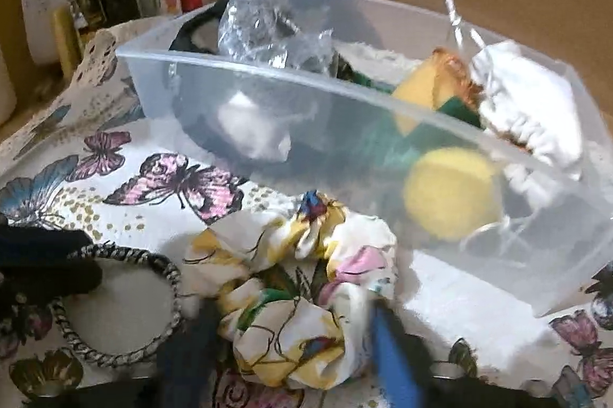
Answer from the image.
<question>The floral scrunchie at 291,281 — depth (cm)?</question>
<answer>13.5 centimeters</answer>
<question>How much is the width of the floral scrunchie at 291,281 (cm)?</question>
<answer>7.0 centimeters</answer>
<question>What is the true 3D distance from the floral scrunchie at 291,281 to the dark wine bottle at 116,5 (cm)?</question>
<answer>30.9 centimeters</answer>
